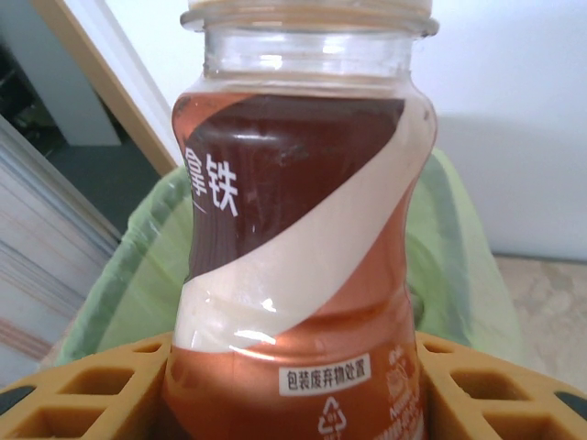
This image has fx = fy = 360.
1. The surface at (526, 298) is further than the surface at (452, 57) by how much? Roughly is fine.
Just about 5 inches.
2. does the surface at (439, 65) exceed 6 inches in distance from the camera
yes
3. Is the distance from the camera to the surface at (31, 272) greater than the distance to the surface at (520, 74)?
yes
4. Of the surface at (143, 54) and the surface at (105, 172), which has the smaller depth?
the surface at (143, 54)
5. What's the as-the-crow-flies distance from the surface at (452, 57) to the surface at (526, 298)? Roughly is fine.
About 13 inches apart.
6. Find the distance between the surface at (31, 272) and the surface at (439, 65). Roughly is fine.
Somewhere around 30 inches.
